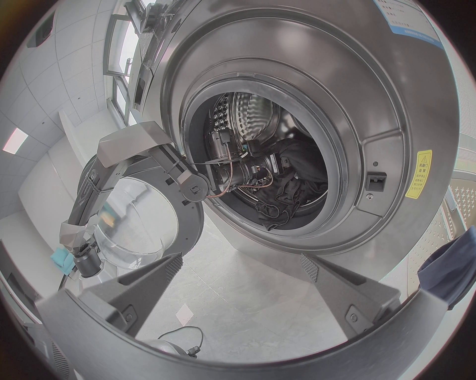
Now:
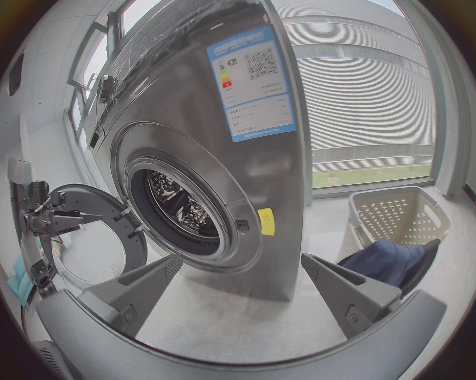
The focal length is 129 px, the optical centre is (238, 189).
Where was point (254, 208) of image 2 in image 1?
[413, 149]
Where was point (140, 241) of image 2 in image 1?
[196, 209]
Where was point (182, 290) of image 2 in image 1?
[234, 264]
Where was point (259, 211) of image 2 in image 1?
[418, 153]
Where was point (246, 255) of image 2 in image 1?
[353, 232]
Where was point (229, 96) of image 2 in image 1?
out of view
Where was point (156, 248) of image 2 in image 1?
[213, 217]
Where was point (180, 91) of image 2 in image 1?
out of view
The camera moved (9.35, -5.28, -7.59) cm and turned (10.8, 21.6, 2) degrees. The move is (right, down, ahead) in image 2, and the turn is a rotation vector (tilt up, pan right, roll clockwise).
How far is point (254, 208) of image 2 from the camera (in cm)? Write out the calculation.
Match in image 1: (413, 149)
Lens distortion: too large to triangulate
Estimated depth ≈ 18.2 cm
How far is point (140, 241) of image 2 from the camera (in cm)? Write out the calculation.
Match in image 1: (196, 209)
Lens distortion: too large to triangulate
Estimated depth ≈ 36.4 cm
